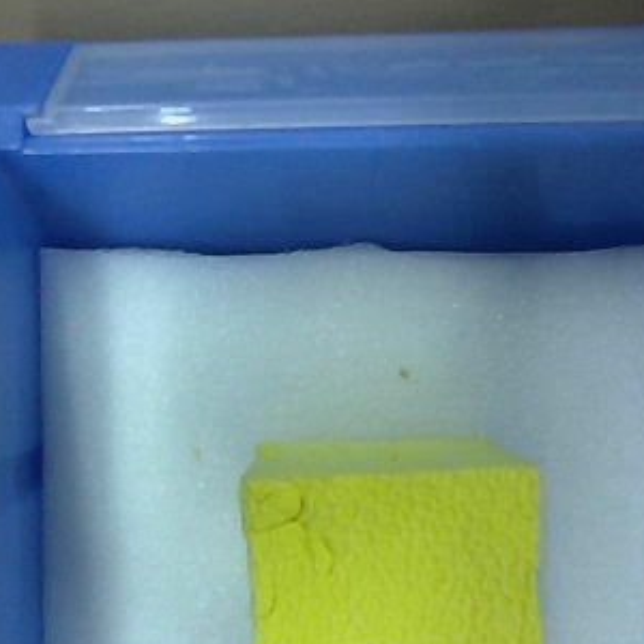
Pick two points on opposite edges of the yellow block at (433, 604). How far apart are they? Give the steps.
Actual size ~ 5.5 cm
Edge pixels: (254, 611), (537, 601)
Size in pixels = sqrt((537 - 254)**2 + (611 - 601)**2) = 283 px
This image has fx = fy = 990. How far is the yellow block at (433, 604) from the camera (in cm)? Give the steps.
Depth = focal length * actual size / size in pixels = 990 * 5.5 / 283 = 19.2 cm
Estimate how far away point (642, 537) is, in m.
0.251
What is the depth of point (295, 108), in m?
0.220
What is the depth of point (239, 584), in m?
0.257
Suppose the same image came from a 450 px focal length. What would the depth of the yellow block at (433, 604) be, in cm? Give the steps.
Depth = focal length * actual size / size in pixels = 450 * 5.5 / 283 = 8.7 cm
